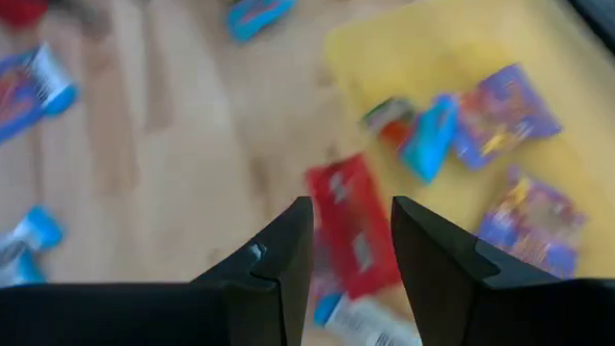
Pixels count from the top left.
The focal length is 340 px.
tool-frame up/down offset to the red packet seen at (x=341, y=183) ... 2.4 inches down
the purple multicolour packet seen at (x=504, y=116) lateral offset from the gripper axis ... 5.3 inches to the right
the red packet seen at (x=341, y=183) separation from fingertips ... 6.6 inches
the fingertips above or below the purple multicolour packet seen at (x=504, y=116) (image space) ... below
